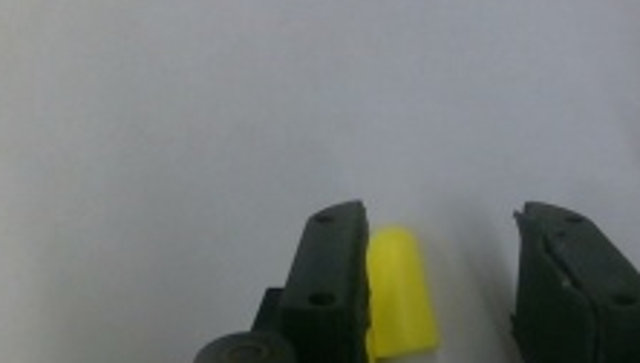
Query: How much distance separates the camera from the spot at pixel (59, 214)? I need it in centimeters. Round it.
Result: 14 cm
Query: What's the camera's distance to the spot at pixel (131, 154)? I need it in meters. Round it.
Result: 0.14 m
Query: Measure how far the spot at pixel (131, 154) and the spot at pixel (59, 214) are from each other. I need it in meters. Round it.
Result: 0.02 m
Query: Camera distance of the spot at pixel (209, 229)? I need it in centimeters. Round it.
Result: 13 cm
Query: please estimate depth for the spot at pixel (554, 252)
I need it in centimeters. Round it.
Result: 8 cm
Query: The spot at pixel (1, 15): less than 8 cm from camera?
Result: no
